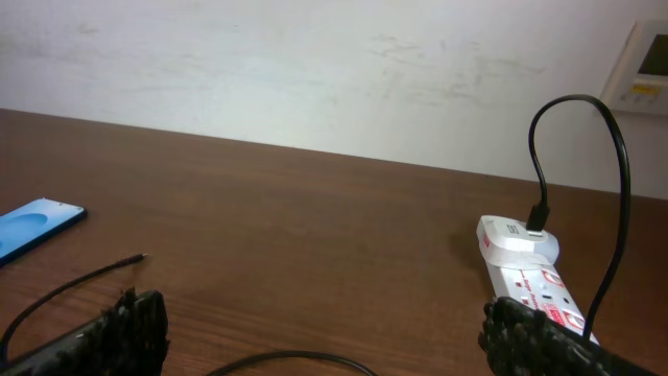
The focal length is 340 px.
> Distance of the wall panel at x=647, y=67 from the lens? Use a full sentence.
From the lens, the wall panel at x=647, y=67 is about 19.0 inches away.
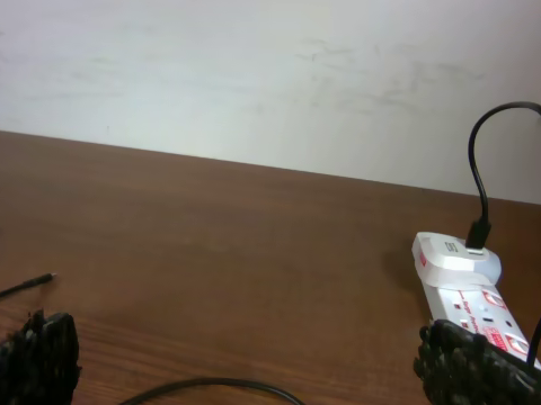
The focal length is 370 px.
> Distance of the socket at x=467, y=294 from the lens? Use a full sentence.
From the lens, the socket at x=467, y=294 is about 13.5 inches away.
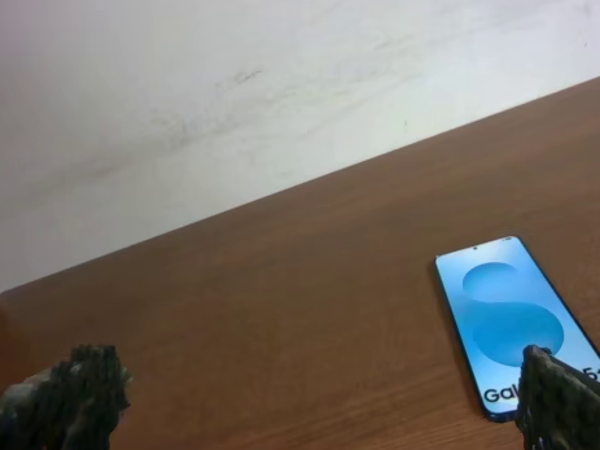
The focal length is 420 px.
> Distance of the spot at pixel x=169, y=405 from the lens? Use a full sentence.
From the lens, the spot at pixel x=169, y=405 is about 13.9 inches away.
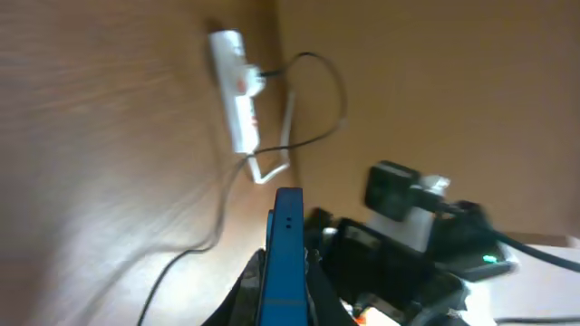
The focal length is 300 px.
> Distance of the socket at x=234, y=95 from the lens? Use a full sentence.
From the lens, the socket at x=234, y=95 is about 19.4 inches away.
